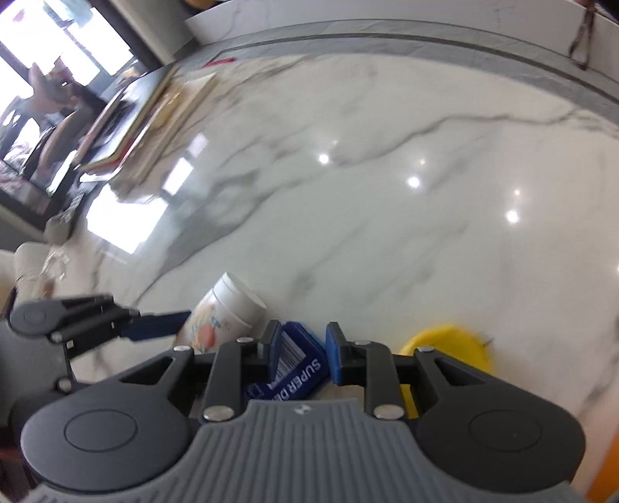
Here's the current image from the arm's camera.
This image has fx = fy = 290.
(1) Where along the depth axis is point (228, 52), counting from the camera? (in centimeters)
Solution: The depth is 149.8 centimeters.
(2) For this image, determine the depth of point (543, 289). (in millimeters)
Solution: I'd estimate 132 millimeters.
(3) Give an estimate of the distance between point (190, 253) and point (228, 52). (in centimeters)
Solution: Approximately 189.6 centimeters.
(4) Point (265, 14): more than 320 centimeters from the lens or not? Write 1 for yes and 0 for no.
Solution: 0
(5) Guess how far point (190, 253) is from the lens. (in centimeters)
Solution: About 24.2 centimeters from the camera.
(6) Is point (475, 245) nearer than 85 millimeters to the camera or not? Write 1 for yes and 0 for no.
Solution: 0
